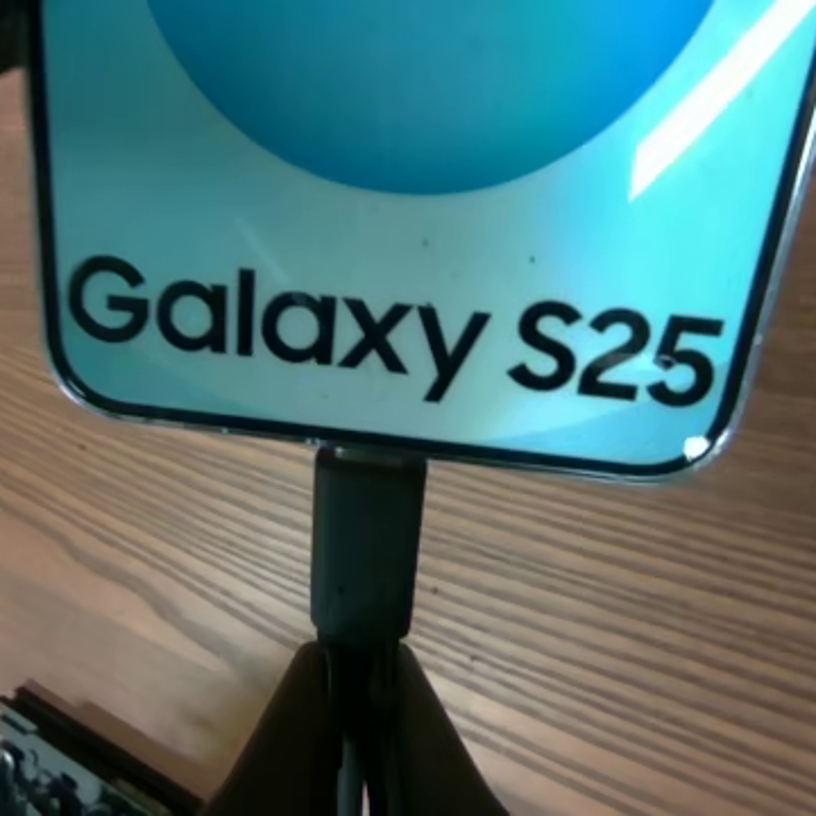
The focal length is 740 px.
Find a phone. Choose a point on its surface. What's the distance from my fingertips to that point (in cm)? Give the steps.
Where the fingertips would meet: at (356, 676), depth ≈ 9.5 cm
Phone: at (418, 214), depth ≈ 6.3 cm
Forward = object depth - fingertip depth = 6.3 - 9.5 = -3.2 cm
Right of the fingertips ≈ 0.5 cm
Down from the fingertips ≈ -5.1 cm
Distance = √(forward² + right² + down²) = √((-3.2)² + 0.5² + (-5.1)²) = 6.0 cm
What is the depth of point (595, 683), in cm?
27.0
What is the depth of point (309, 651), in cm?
8.7
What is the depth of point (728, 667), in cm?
24.3
